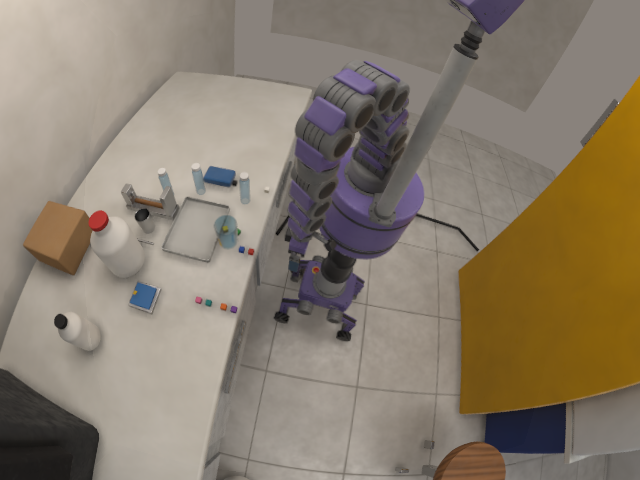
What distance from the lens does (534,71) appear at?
3.914 meters

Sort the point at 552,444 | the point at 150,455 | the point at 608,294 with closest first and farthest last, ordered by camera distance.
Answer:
the point at 150,455 < the point at 608,294 < the point at 552,444

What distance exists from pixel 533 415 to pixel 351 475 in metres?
1.192

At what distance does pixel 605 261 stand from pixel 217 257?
5.685 ft

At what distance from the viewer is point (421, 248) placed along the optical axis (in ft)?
8.113

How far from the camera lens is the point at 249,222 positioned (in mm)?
1272

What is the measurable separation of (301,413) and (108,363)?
1224 millimetres

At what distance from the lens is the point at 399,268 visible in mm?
2335

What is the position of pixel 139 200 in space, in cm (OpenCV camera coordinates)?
(-80.7, -17.7, 117.6)

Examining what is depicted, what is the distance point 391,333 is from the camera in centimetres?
204.4

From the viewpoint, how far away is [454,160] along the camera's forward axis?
3220 mm

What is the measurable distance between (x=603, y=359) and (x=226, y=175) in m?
1.917

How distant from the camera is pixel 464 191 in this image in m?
2.966

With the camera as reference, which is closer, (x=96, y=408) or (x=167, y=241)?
(x=96, y=408)

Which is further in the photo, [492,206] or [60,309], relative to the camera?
[492,206]

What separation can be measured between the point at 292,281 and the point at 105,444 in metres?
1.598

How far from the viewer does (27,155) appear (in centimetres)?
85.9

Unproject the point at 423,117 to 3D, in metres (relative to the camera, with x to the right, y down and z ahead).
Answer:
(0.226, -0.267, 0.596)

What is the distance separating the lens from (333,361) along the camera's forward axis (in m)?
1.881

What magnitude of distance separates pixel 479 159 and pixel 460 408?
114.60 inches

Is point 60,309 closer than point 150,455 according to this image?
No

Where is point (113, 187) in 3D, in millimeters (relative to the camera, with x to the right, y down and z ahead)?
(-1030, -262, 1245)

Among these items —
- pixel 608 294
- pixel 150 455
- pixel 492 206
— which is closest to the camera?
pixel 150 455
